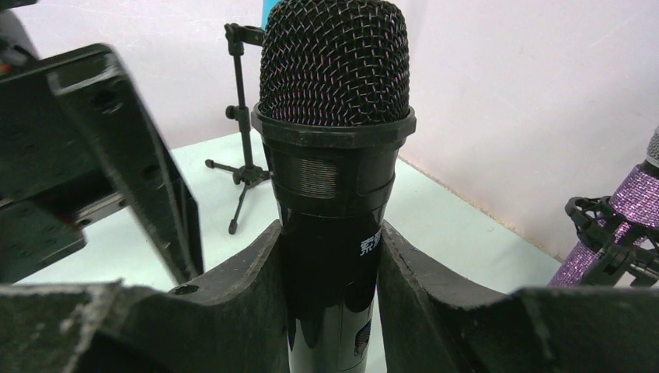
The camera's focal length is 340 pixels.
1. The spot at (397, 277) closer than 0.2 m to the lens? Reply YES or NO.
YES.
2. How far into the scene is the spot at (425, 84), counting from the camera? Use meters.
0.637 m.
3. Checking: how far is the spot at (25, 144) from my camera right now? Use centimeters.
12.1 cm.
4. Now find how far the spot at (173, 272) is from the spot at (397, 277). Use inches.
4.0 in.
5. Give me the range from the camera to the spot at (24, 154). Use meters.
0.123 m.
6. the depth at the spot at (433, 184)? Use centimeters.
64.9 cm.
